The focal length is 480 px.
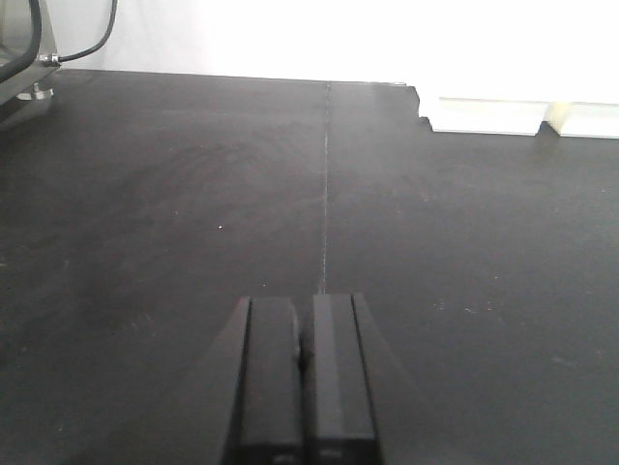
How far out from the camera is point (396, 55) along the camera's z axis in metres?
0.764

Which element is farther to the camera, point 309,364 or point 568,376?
point 568,376

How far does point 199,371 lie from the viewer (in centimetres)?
8.6

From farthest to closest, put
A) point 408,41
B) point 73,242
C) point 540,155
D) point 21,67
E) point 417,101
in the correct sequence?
point 408,41 → point 417,101 → point 21,67 → point 540,155 → point 73,242

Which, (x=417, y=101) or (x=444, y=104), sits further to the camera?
(x=417, y=101)

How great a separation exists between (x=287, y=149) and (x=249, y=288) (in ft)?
0.798

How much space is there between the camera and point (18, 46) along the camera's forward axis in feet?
2.109

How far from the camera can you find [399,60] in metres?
0.767

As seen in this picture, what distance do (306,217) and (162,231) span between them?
4.94 inches

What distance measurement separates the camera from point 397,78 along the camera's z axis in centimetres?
77.9

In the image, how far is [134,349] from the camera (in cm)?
29.8

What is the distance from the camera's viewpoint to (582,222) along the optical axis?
1.431 feet

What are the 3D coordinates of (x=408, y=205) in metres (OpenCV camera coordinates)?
(0.103, -0.006, 0.453)

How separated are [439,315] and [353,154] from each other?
0.257 m

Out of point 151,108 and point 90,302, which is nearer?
point 90,302

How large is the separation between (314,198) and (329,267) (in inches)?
4.22

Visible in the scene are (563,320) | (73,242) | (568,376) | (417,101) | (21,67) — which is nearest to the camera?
(568,376)

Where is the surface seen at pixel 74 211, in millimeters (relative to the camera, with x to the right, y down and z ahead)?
(-202, 0, 429)

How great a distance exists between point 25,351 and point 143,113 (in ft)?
1.328

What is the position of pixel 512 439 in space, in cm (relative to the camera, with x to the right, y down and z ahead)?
(11.2, 12.0, 25.4)

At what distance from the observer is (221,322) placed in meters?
0.319

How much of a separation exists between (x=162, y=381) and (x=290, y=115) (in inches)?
17.23

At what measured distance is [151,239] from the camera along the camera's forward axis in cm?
39.6
